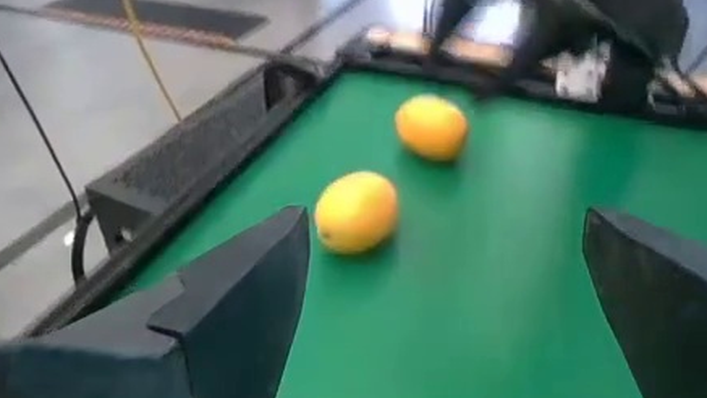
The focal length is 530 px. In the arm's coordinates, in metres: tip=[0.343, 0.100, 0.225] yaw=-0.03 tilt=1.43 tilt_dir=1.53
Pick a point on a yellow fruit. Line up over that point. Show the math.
Yellow fruit: at (358, 204)
Where the gripper would land: below the image
Error right in the image ≈ -0.039 m
Error up in the image ≈ 0.247 m
Image right, in the arm's axes = (cos(yaw), sin(yaw)) = (cos(-0.03), sin(-0.03)) = (1.000, -0.030)
Image up, in the arm's axes = (-sin(yaw), cos(yaw)) = (0.030, 1.000)
Move = error right · image right + error up · image up = -0.039 · (1.000, -0.030) + 0.247 · (0.030, 1.000) = (-0.032, 0.248) m
Goal = tip + move = (0.343, 0.100) + (-0.032, 0.248) = (0.311, 0.348) m
Distance to move = √((-0.032)² + 0.248²) = 0.250 m
Lined up already (within 0.02 m)? 0.250 ≥ 0.02, so no
